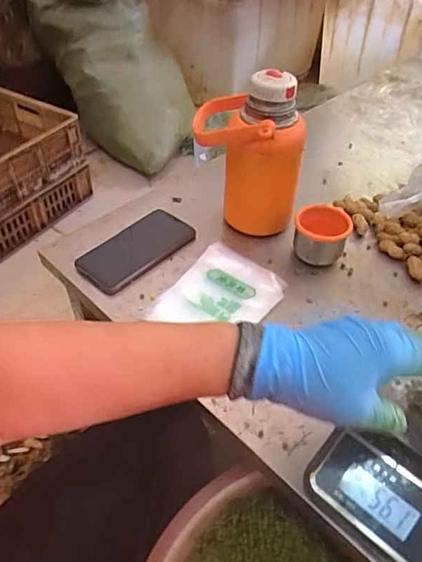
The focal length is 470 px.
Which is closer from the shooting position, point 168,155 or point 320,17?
point 168,155

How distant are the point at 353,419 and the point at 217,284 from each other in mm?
288

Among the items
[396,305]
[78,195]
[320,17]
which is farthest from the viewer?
[320,17]

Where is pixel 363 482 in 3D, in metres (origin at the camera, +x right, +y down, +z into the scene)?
(0.125, 0.165, 0.384)

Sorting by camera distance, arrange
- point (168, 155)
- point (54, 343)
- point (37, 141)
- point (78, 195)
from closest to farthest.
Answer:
point (54, 343) < point (37, 141) < point (78, 195) < point (168, 155)

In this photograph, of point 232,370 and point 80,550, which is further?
point 80,550

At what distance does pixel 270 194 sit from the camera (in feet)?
1.988

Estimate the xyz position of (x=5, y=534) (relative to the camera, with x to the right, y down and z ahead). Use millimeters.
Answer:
(-187, 230, 426)

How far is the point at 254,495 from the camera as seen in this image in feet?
1.631

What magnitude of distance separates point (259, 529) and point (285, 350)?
0.254 metres

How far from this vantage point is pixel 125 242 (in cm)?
63.6

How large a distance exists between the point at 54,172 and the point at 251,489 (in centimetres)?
113.4

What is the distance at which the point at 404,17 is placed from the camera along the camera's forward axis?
5.874 ft

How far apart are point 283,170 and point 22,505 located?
457mm

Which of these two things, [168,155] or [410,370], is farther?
[168,155]

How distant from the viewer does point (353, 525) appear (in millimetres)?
373

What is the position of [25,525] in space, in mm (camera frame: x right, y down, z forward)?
(-172, 226, 434)

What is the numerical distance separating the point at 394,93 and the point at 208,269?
2.255ft

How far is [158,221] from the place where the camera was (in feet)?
2.176

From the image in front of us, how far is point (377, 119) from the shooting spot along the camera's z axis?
2.963ft

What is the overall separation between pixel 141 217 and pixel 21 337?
1.265ft

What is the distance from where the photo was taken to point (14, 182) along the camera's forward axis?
124.7cm

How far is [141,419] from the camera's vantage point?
485 millimetres
